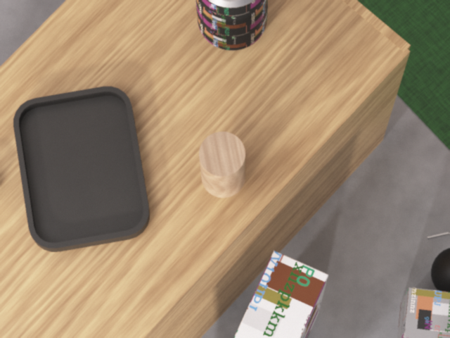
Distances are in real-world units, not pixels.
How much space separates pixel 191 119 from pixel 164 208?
89 millimetres

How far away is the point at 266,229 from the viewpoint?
155.9cm

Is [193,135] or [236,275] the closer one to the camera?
[193,135]

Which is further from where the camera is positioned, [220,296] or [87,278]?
[220,296]

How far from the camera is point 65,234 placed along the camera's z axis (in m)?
1.45

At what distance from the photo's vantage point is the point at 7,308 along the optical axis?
143.4 centimetres

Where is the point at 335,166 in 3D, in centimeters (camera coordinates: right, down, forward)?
(11.4, -0.3, 163.5)

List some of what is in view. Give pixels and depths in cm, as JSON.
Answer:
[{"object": "tray", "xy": [81, 169], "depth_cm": 146.4}]

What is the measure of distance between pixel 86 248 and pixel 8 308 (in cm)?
8.9

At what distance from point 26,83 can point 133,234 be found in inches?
7.15

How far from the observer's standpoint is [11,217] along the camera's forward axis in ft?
4.78

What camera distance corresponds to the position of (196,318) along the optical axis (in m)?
1.60

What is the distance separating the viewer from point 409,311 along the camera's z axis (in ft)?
5.39

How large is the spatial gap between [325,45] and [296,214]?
22.7 centimetres

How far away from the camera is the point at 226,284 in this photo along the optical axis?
1603 millimetres

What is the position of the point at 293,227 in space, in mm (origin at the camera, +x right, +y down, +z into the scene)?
(74, 62, 1701)

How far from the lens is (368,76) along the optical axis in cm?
148.7

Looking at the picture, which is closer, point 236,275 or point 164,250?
point 164,250
